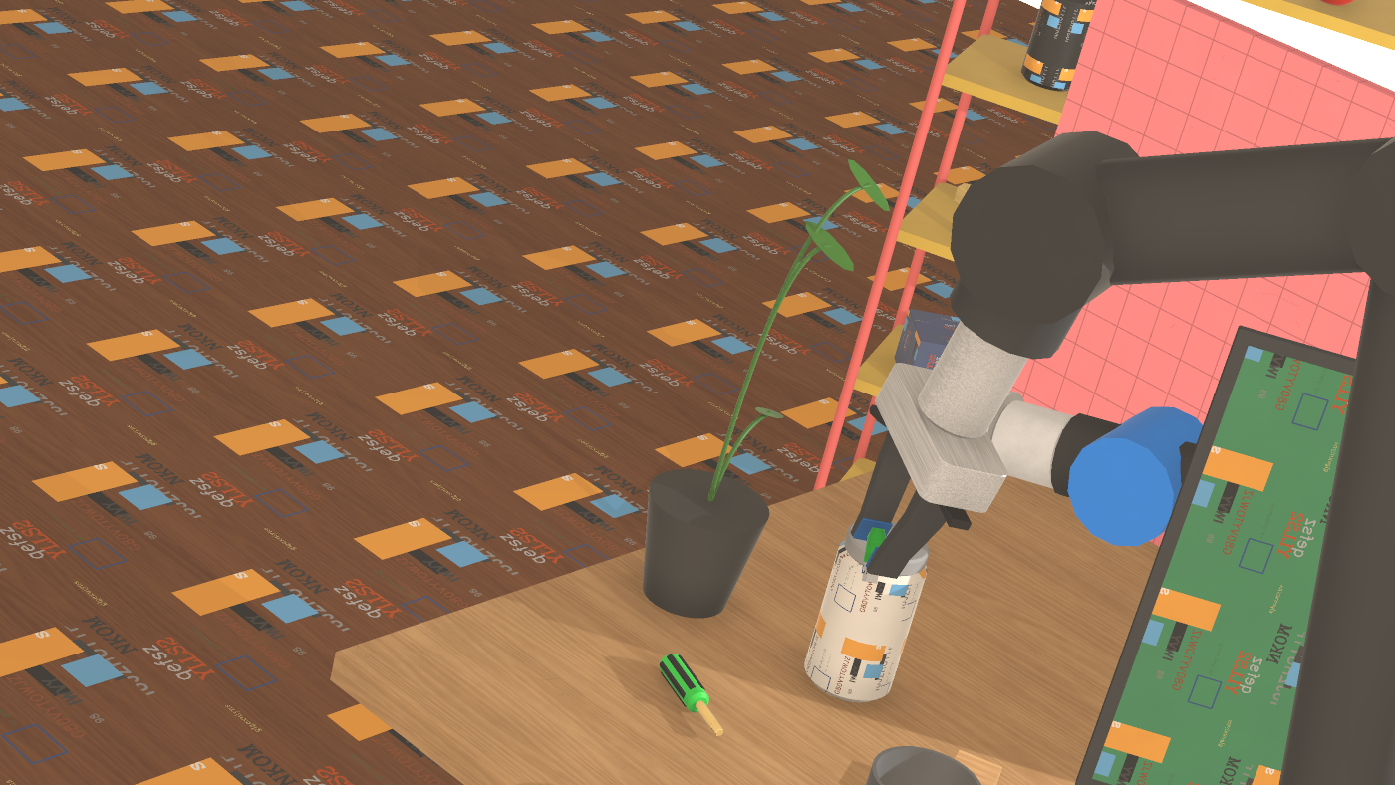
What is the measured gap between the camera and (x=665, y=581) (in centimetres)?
213.3

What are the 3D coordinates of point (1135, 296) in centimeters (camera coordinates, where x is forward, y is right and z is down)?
(244.1, 41.9, -9.2)

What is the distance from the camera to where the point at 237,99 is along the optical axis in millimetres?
4983

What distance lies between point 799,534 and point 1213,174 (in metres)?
0.98

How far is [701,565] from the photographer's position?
211.3 centimetres

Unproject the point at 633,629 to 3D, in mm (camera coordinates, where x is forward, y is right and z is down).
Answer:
(2108, -53, 196)

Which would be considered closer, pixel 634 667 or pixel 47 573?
pixel 634 667

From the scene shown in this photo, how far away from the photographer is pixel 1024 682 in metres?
2.18

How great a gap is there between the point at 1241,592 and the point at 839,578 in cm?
42.7

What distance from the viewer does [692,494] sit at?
2.14 meters

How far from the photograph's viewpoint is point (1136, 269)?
4.693ft

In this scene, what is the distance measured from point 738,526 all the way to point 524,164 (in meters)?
2.99

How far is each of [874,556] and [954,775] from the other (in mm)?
337

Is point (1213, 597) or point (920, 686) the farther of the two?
point (920, 686)

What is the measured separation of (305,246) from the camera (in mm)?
4433

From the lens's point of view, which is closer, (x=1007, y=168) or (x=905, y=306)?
(x=1007, y=168)

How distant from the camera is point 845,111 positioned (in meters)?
5.79
